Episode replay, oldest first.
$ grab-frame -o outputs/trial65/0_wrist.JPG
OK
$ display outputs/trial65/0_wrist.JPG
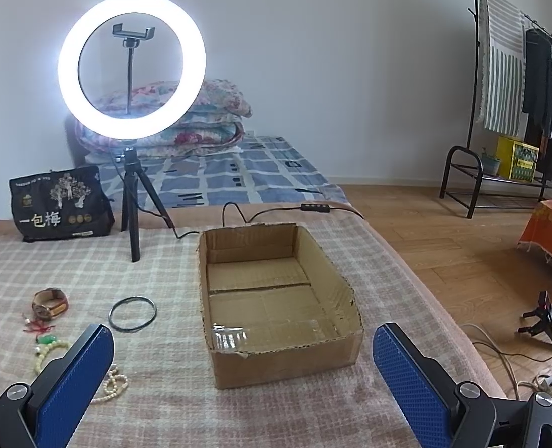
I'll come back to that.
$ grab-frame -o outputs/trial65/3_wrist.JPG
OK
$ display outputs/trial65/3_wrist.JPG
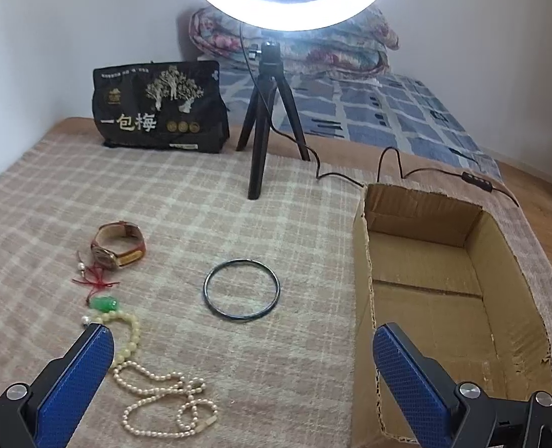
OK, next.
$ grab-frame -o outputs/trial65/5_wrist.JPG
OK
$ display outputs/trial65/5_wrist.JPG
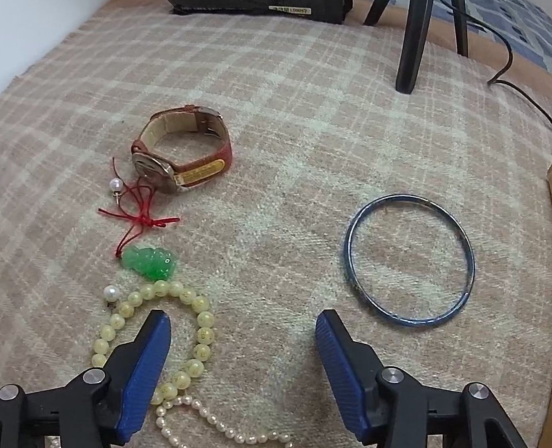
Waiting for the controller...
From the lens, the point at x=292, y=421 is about 0.10 m away.
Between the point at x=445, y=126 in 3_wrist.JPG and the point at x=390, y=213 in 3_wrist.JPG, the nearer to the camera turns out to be the point at x=390, y=213 in 3_wrist.JPG.
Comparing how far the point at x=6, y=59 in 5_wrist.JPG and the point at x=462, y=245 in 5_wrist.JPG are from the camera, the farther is the point at x=6, y=59 in 5_wrist.JPG.
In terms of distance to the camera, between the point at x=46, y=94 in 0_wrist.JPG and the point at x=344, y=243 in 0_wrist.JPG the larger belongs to the point at x=46, y=94 in 0_wrist.JPG.
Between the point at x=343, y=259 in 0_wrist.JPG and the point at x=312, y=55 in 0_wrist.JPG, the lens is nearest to the point at x=343, y=259 in 0_wrist.JPG.
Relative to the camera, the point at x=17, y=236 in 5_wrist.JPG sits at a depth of 0.15 m.
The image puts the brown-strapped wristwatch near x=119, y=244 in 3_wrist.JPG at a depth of 0.31 m.
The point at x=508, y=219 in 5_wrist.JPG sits 0.15 m from the camera.
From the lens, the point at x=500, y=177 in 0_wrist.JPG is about 1.62 m away.
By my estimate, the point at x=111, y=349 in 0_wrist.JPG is 0.10 m from the camera.
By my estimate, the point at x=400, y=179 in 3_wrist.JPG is 0.46 m from the camera.
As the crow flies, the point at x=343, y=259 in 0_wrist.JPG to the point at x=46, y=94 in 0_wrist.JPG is 1.15 m.
